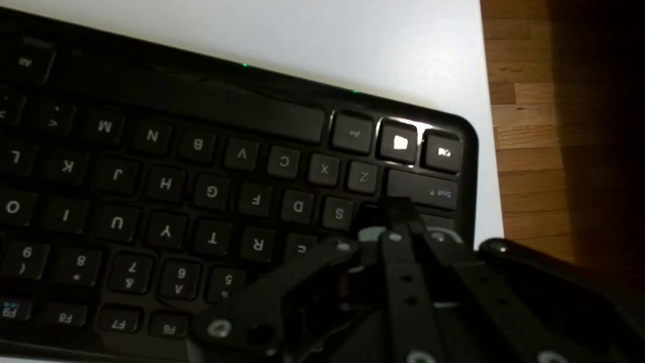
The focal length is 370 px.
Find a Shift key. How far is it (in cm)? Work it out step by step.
Pixel: (431, 192)
Endpoints: (387, 183), (457, 197)
Apparent size = √((457 − 387)² + (197 − 183)²) = 71 px
Actual size ≈ 3.7 cm
Distance from the camera = focal length × actual size ÷ apparent size = 370 × 3.7 ÷ 71 = 19.3 cm
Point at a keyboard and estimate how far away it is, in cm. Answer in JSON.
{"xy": [193, 162], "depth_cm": 16.2}
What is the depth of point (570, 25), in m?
1.08
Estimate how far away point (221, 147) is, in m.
0.17
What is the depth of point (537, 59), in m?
1.05
